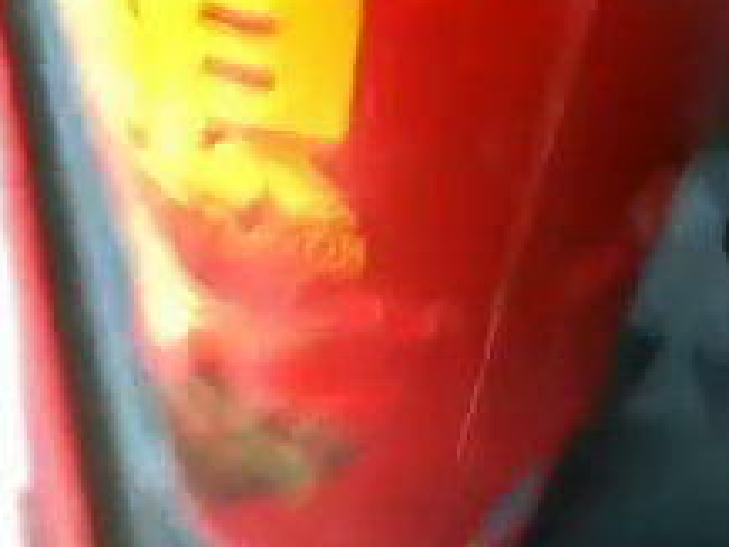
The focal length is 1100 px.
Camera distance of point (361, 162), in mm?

103mm

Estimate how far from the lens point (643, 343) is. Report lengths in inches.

8.6in

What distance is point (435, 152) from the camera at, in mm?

102mm

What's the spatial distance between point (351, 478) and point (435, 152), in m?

0.060m

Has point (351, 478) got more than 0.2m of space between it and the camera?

no

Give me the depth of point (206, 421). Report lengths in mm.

148mm

